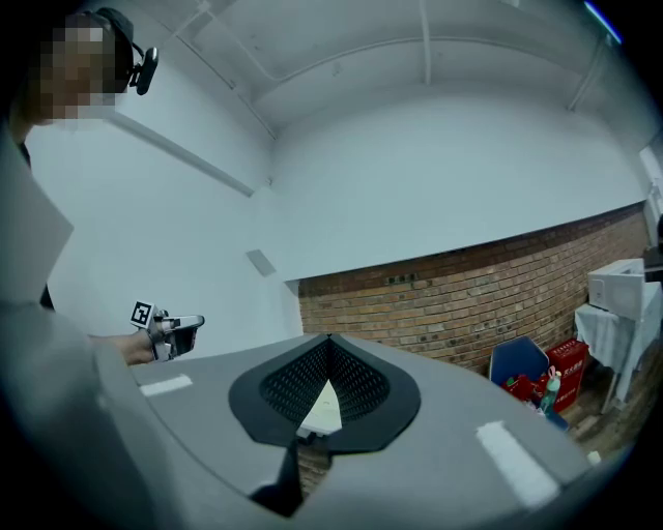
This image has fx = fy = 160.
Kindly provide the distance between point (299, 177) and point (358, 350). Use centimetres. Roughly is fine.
The estimated distance from point (358, 350) to point (299, 177) is 136 centimetres.
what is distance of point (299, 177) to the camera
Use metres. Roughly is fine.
From the lens, point (299, 177) is about 1.18 metres away.
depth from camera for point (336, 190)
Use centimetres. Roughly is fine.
Seen from the camera, point (336, 190) lies at a depth of 105 centimetres.
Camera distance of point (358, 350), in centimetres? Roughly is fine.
The distance from the camera to point (358, 350) is 8 centimetres.
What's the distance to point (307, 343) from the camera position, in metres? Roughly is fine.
Looking through the camera, point (307, 343) is about 0.09 metres away.
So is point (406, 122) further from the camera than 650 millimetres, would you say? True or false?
True.
